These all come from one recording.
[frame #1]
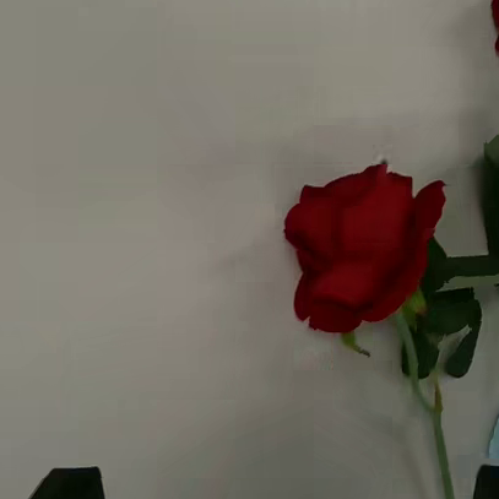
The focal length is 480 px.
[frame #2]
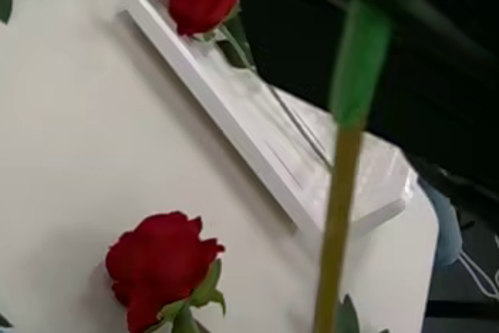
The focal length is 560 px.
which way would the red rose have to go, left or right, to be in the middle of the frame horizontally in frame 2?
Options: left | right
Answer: right
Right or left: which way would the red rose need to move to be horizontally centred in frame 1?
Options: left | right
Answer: left
